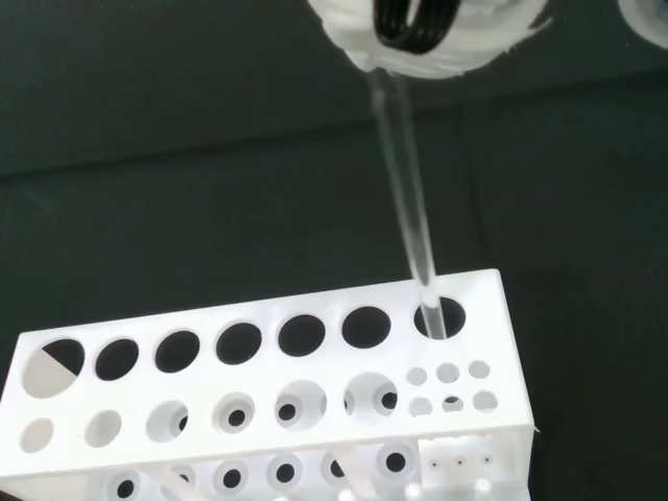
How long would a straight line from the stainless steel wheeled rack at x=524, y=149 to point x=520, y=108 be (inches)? I can't tell, because I don't see any stainless steel wheeled rack.
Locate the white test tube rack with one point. x=262, y=401
